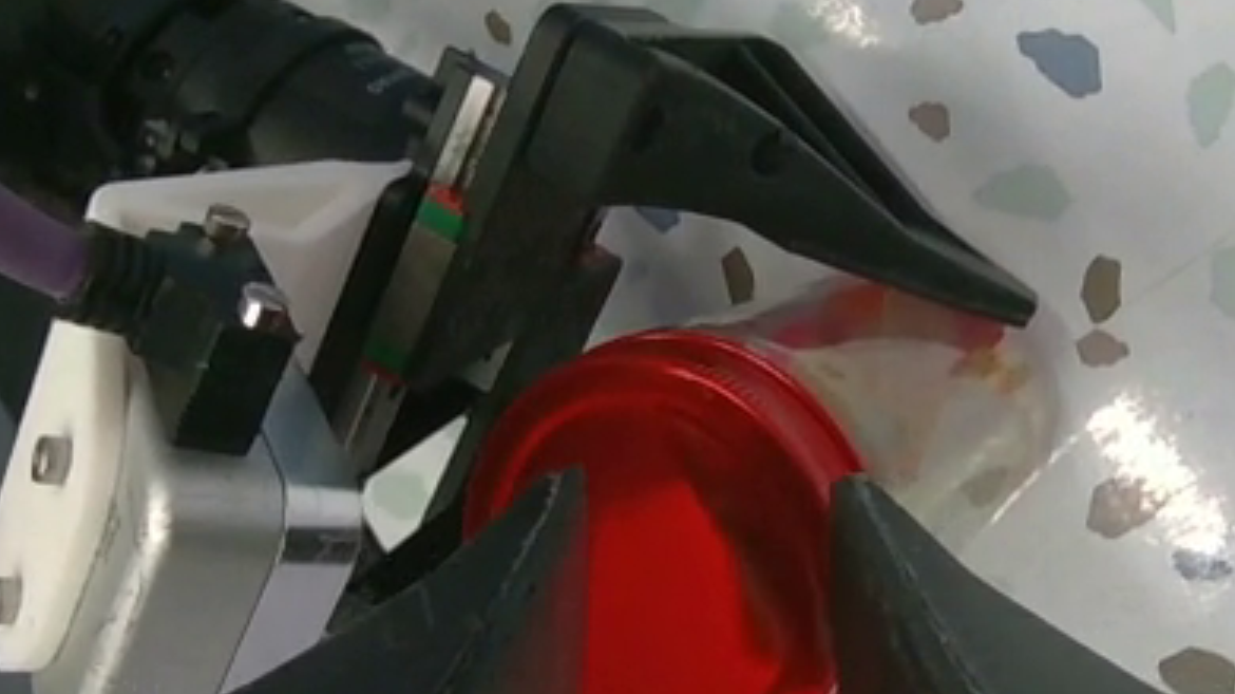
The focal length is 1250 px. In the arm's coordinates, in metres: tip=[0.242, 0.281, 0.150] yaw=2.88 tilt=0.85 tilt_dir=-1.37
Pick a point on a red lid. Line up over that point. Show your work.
Red lid: at (707, 454)
Where the gripper would land: (769, 466)
Offset right in the image ≈ -0.009 m
Offset up in the image ≈ 0.001 m
Image right, in the arm's axes = (cos(yaw), sin(yaw)) = (cos(2.88), sin(2.88)) = (-0.966, 0.259)
Image up, in the arm's axes = (-sin(yaw), cos(yaw)) = (-0.259, -0.966)
Move = offset right · image right + offset up · image up = -0.009 · (-0.966, 0.259) + 0.001 · (-0.259, -0.966) = (0.008, -0.003) m
Target = tip + move = (0.242, 0.281) + (0.008, -0.003) = (0.250, 0.278) m
Distance to move = √(0.008² + (-0.003)²) = 0.009 m
Lined up to begin with (within 0.02 m)? 0.009 < 0.02, so yes
